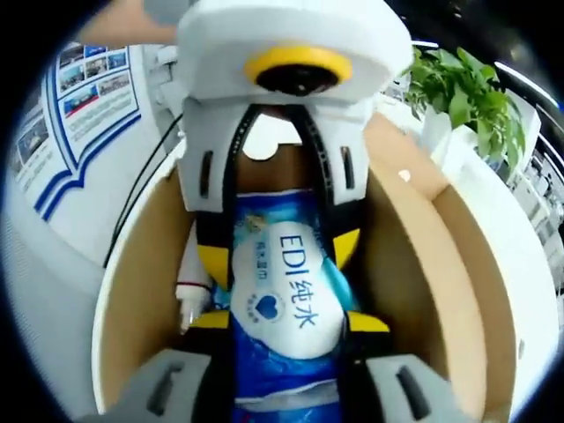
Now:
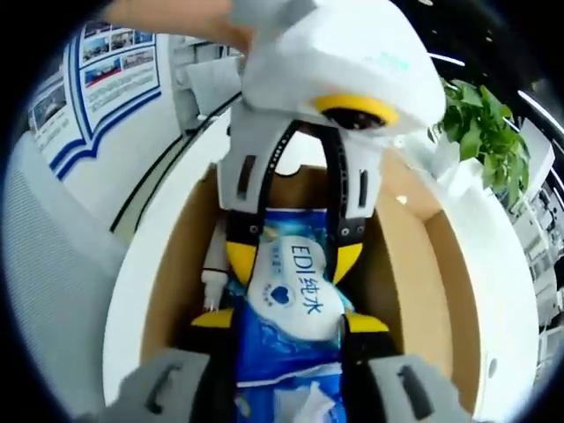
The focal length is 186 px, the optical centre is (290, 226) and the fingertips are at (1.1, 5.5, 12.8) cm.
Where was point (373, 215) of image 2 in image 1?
[366, 196]
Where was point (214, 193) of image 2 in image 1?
[180, 194]
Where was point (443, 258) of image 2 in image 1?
[460, 237]
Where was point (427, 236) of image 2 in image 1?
[439, 215]
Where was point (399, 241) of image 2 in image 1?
[413, 219]
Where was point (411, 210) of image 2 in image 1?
[417, 187]
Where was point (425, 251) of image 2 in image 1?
[440, 231]
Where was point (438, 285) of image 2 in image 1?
[462, 268]
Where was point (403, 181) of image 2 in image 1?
[400, 154]
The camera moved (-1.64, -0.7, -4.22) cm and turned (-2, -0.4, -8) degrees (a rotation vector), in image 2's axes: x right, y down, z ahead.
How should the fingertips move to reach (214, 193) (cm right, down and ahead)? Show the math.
Match in image 1: (180, 194)
Lens distortion: too large to triangulate
Depth by eye ~ 17.9 cm
Right of the camera ~ -7.9 cm
Down from the camera ~ -3.4 cm
From the fingertips = (right, down, depth) - fingertips = (-7.9, -3.4, 17.9) - (1.1, 5.5, 12.8) = (-9.0, -8.9, 5.1) cm
Between the fingers? no
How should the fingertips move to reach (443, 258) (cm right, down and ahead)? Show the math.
Match in image 1: (460, 237)
Lens distortion: too large to triangulate
Depth by eye ~ 18.5 cm
Right of the camera ~ 20.6 cm
Down from the camera ~ 4.3 cm
From the fingertips = (right, down, depth) - fingertips = (20.6, 4.3, 18.5) - (1.1, 5.5, 12.8) = (19.5, -1.2, 5.7) cm
Between the fingers? no
